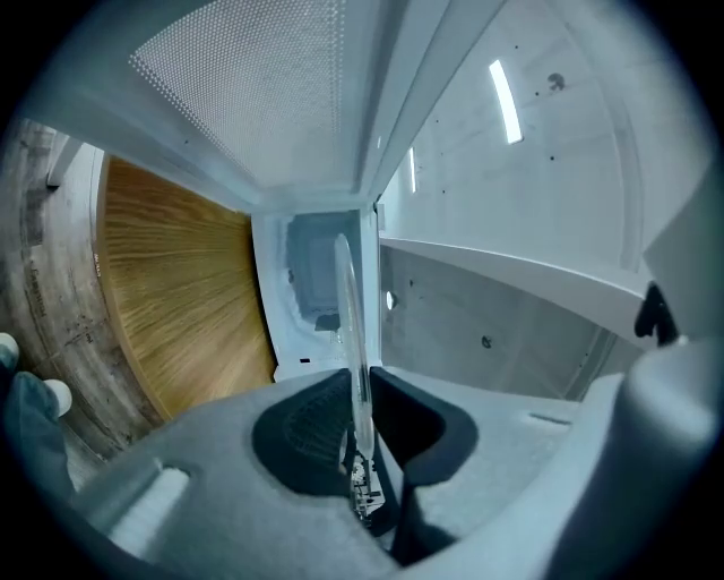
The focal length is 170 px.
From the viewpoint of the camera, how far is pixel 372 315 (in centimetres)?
34.7

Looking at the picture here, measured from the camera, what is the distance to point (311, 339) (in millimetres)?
370

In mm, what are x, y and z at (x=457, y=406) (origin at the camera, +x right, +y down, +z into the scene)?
(40, 50, 57)

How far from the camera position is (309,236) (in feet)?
1.117

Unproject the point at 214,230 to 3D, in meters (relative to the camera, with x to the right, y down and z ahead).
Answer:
(-0.227, -0.088, 0.208)

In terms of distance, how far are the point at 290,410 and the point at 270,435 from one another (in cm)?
1.5

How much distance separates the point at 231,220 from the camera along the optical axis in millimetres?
250

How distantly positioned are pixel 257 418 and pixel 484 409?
0.091 metres

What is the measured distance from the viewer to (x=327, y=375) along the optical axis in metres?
0.094

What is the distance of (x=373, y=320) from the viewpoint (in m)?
0.349

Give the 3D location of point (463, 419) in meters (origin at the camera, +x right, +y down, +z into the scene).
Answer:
(0.039, 0.051, 0.050)

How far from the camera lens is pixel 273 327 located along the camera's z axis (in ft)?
1.121

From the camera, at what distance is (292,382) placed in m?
0.081

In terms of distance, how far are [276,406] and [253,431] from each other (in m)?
0.016

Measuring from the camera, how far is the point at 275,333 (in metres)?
0.345
